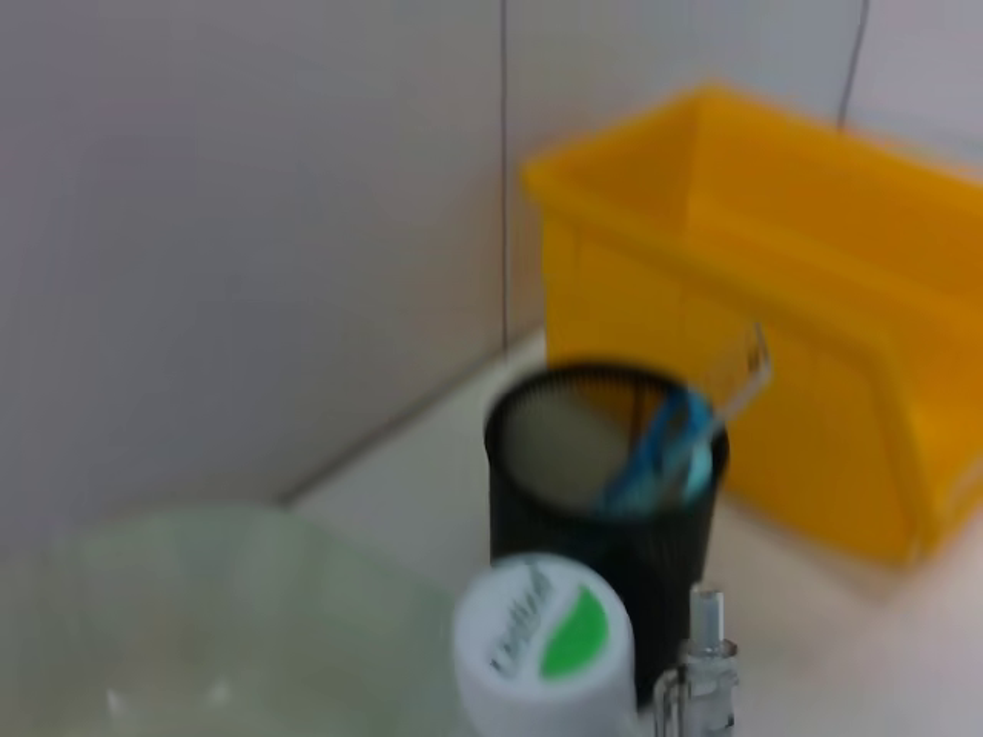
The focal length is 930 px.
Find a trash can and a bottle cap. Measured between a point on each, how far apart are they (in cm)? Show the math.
Trash can: pixel (799, 306), depth ≈ 34.6 cm
Bottle cap: pixel (544, 636), depth ≈ 16.9 cm
Gap across the image ≈ 12.8 cm
Depth gap = 34.6 - 16.9 = 17.7 cm
Straight-line distance = sqrt(gap across the image^2 + depth gap^2) = sqrt(12.8^2 + 17.7^2) = 21.8 cm
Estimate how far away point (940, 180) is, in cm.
42.3
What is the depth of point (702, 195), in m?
0.519
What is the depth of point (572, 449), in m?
0.365
